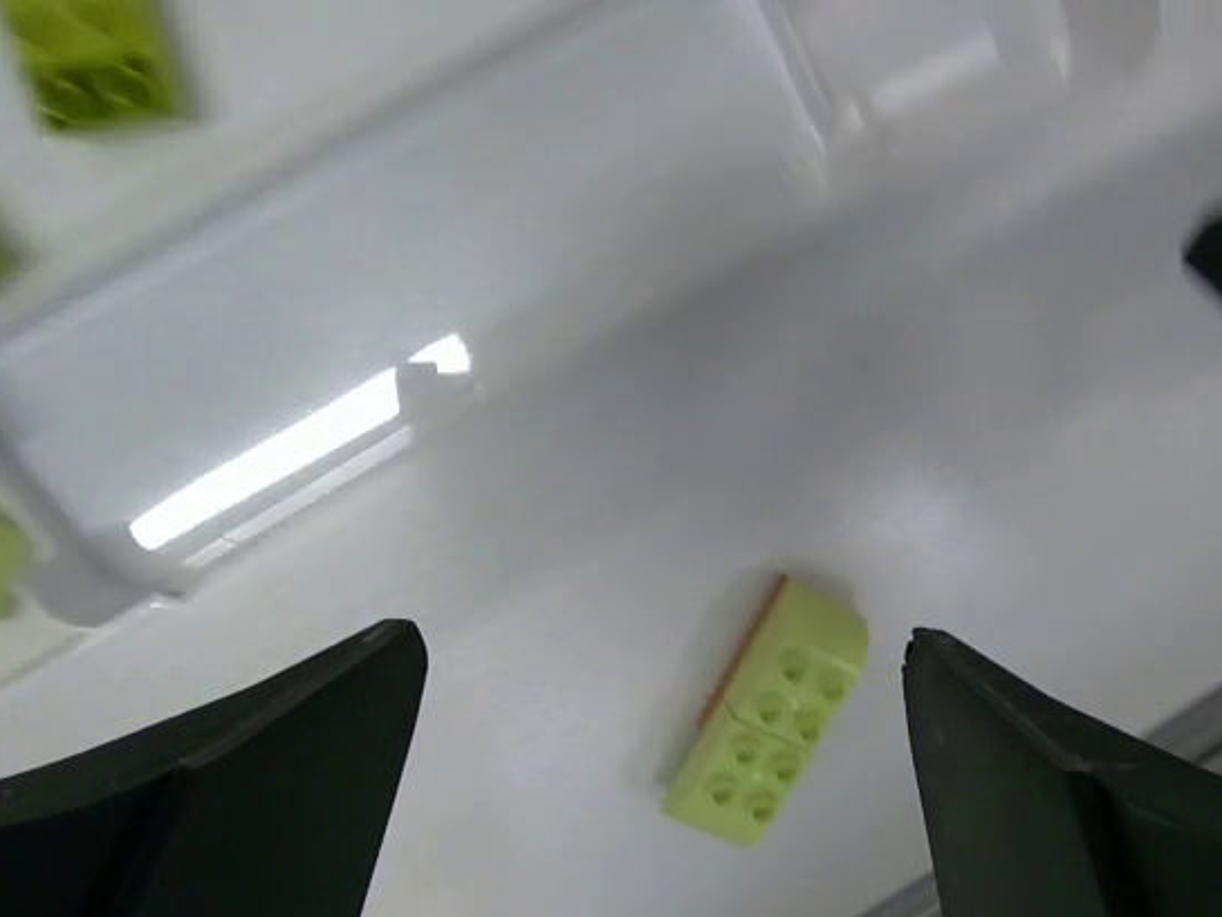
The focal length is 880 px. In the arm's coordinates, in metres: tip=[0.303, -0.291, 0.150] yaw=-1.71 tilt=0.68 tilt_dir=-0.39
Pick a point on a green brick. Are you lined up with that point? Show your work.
Green brick: pixel (97, 61)
Spot straight below the gripper: (585, 497)
Offset right in the image ~ -0.120 m
Offset up in the image ~ 0.117 m
Image right, in the arm's axes = (cos(yaw), sin(yaw)) = (cos(-1.71), sin(-1.71)) = (-0.139, -0.990)
Image up, in the arm's axes = (-sin(yaw), cos(yaw)) = (0.990, -0.139)
Move = offset right * image right + offset up * image up = -0.120 * (-0.139, -0.990) + 0.117 * (0.990, -0.139) = (0.133, 0.103) m
New position = tip + move = (0.303, -0.291) + (0.133, 0.103) = (0.436, -0.188) m
Distance to move = sqrt(0.133**2 + 0.103**2) = 0.168 m
Lined up (within 0.02 m)? 0.168 >= 0.02, so no
